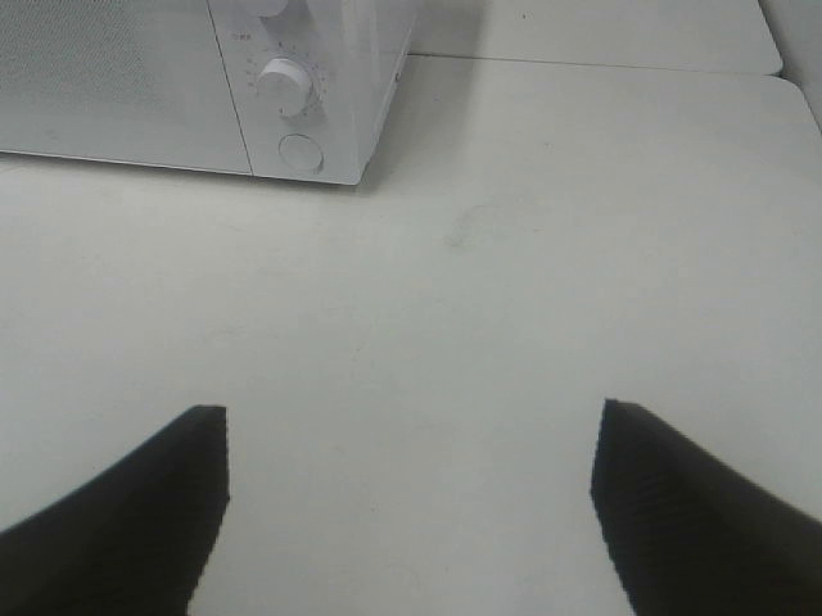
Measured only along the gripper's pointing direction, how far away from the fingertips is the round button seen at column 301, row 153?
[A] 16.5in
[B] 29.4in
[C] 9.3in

A

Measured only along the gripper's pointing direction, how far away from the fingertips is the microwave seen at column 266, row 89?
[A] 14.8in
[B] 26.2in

A

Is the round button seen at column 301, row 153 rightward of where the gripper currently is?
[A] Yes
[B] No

B

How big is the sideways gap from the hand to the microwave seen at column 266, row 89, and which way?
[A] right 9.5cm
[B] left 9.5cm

B

